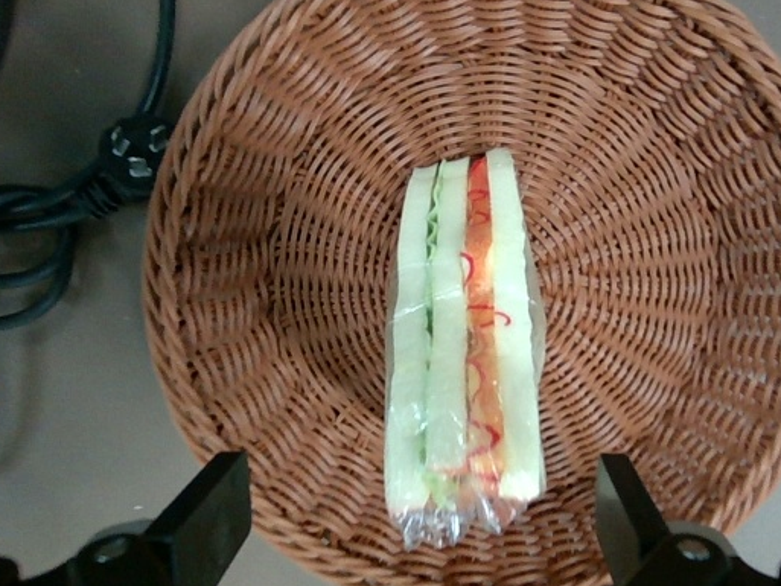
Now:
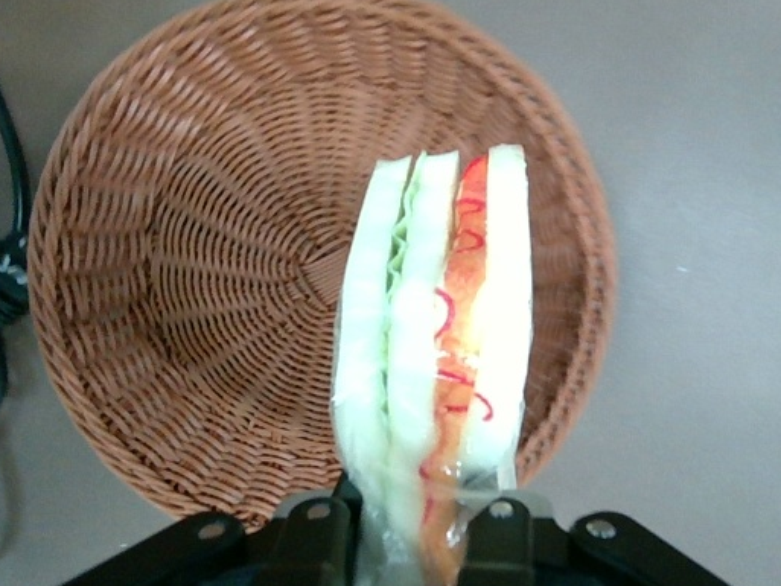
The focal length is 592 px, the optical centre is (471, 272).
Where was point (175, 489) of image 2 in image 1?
hidden
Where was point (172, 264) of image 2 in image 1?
[311, 208]
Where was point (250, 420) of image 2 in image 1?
[339, 413]
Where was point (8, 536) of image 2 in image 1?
[6, 459]
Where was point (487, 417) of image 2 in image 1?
moved
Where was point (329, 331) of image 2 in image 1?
hidden
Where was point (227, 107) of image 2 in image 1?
[436, 51]
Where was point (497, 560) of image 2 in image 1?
on the gripper
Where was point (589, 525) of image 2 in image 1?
on the gripper
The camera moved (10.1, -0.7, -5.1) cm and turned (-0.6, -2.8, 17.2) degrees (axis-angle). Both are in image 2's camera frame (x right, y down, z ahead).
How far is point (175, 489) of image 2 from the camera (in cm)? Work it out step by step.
Match in image 1: hidden, so can't triangulate
Estimated depth ≈ 31.2 cm
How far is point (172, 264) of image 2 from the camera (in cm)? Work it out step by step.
Match in image 1: (311, 208)
Lens distortion: small
Corrected for the turn = (311, 208) rotated by (0.6, 2.8, -17.2) degrees = (329, 248)
Shift in x = 329 - 172 = 157 px
Pixels from centre = 329 - 471 = -142 px
Depth = (focal length × move right - pixels from centre × move ahead) / shift = (592 × 10.1 - (-142) × (-5.1)) / 157 = (5979.2 - 724.2) / 157 = 5255 / 157 = 33.5 cm
